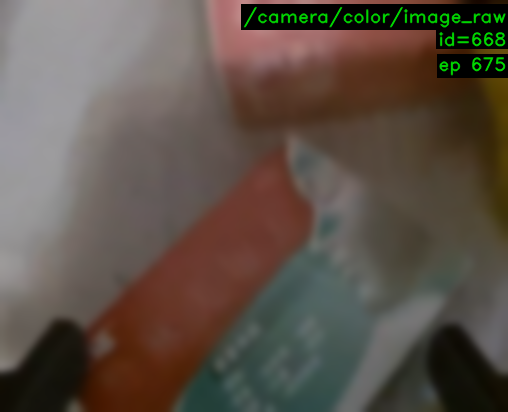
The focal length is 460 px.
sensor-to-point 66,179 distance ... 165 mm
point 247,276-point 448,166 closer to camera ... point 247,276
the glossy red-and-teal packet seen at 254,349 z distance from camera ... 102 mm
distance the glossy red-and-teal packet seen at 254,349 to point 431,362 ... 45 mm
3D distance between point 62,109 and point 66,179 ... 36 mm
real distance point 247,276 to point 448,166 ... 82 mm
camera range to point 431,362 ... 104 mm
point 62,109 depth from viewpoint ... 180 mm
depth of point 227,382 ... 100 mm
